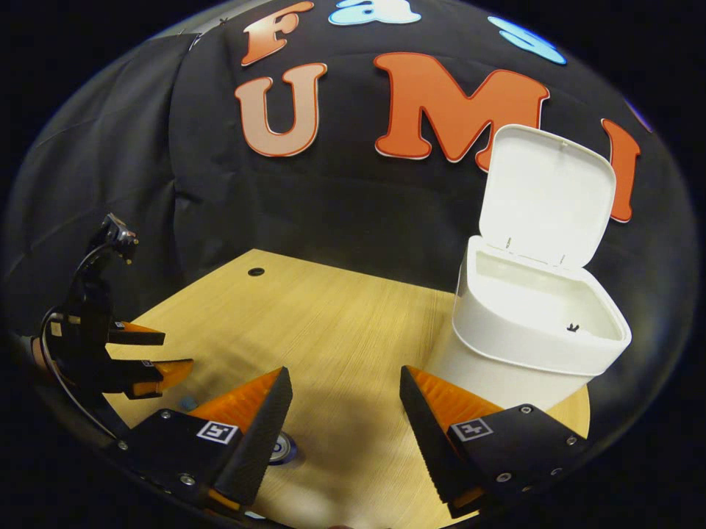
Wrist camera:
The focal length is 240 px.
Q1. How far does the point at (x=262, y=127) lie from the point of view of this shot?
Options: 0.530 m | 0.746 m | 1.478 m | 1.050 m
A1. 0.530 m

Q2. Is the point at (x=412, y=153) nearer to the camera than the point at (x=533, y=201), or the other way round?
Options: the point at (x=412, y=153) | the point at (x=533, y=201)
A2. the point at (x=533, y=201)

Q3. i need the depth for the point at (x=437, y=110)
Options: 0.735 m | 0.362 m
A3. 0.362 m

